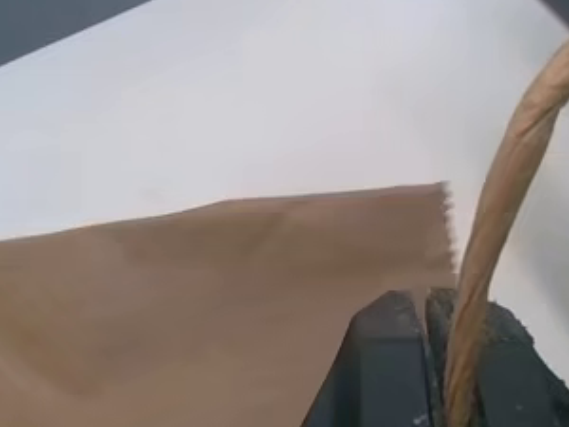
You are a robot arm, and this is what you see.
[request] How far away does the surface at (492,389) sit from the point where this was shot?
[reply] The surface at (492,389) is at a depth of 67 millimeters.
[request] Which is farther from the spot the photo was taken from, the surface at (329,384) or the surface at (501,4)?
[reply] Ranking the surface at (329,384) and the surface at (501,4) by depth, the farther comes out as the surface at (501,4).
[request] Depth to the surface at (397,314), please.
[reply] The depth at the surface at (397,314) is 80 millimeters.
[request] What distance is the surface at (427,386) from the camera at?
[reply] The camera is separated from the surface at (427,386) by 69 millimeters.
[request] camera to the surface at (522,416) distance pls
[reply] By my estimate, the surface at (522,416) is 64 millimeters from the camera.
